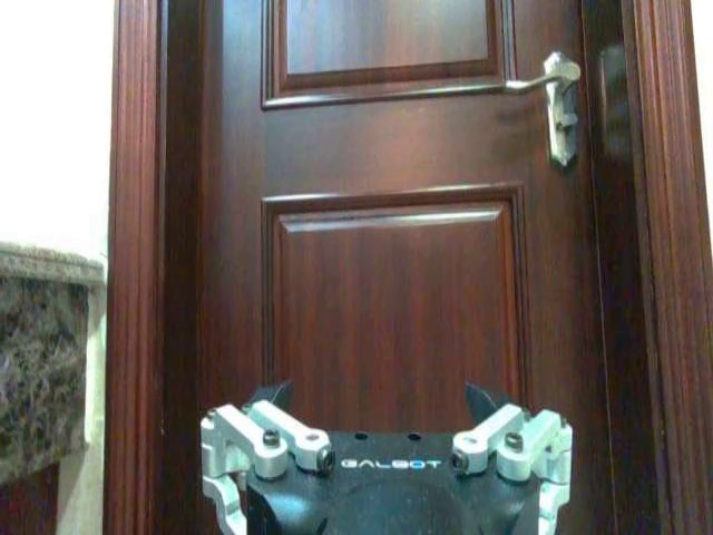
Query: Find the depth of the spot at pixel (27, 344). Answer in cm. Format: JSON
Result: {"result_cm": 43.8}
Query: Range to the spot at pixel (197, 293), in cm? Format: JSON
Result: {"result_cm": 62.5}
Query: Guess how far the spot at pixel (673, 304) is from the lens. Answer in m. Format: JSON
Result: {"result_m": 0.479}
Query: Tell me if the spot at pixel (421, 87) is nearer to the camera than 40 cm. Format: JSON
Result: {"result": false}
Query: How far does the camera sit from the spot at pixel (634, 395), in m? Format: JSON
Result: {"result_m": 0.519}
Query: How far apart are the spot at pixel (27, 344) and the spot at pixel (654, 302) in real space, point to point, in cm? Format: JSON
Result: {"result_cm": 80.7}
